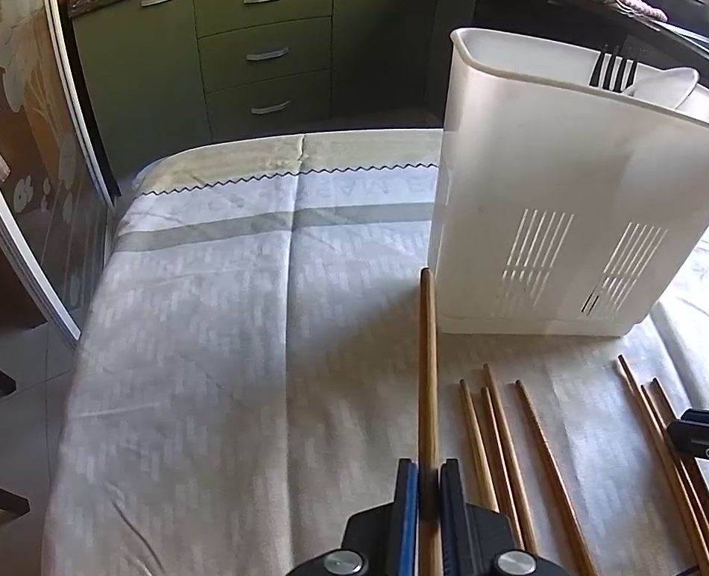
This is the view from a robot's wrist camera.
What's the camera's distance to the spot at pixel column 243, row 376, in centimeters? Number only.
24.4

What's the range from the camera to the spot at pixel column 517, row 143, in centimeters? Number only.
16.1

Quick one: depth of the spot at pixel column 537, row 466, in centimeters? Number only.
20.2

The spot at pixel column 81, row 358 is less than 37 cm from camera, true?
yep

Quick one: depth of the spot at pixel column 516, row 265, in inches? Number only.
8.4

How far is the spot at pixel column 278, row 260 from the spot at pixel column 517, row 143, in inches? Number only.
7.3

